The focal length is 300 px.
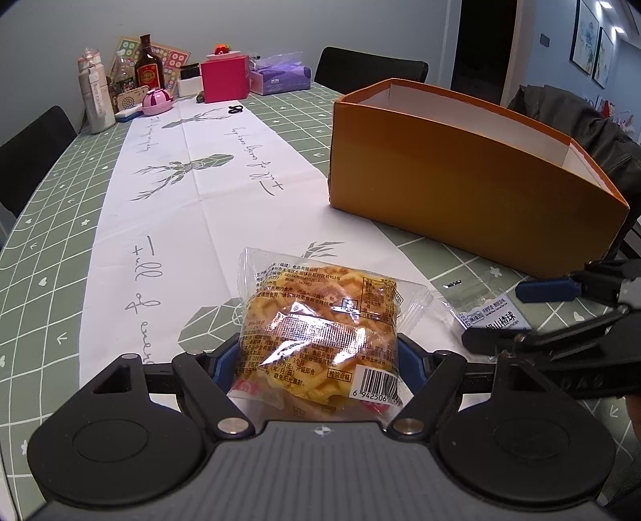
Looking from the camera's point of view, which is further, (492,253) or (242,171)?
(242,171)

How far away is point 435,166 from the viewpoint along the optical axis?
0.229 metres

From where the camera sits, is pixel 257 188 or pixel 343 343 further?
pixel 257 188

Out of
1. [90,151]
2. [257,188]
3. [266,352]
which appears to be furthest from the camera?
[90,151]

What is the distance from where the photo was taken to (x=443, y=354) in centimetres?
10.3

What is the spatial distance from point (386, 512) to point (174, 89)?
1091 mm

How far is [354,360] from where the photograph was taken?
0.119 metres

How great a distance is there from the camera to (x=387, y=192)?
0.267 meters

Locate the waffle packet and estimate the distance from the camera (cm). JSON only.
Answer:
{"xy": [320, 333], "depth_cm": 12.5}

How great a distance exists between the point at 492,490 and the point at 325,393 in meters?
0.082

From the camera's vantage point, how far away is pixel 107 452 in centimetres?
4.0

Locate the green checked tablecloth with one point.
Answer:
[47,241]

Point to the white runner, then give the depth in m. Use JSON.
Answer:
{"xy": [192, 209], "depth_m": 0.306}

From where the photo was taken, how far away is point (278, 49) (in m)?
0.861

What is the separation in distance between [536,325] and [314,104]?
62.8 centimetres

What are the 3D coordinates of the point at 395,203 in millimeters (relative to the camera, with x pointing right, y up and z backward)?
(69, 60, -272)

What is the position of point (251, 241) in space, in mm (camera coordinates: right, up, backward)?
(-64, 24, -269)

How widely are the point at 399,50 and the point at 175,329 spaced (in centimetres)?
138.7

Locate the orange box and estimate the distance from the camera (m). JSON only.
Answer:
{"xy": [461, 192], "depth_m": 0.233}

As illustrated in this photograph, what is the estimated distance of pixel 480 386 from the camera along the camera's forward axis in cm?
8.7

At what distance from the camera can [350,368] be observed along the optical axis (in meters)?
0.116
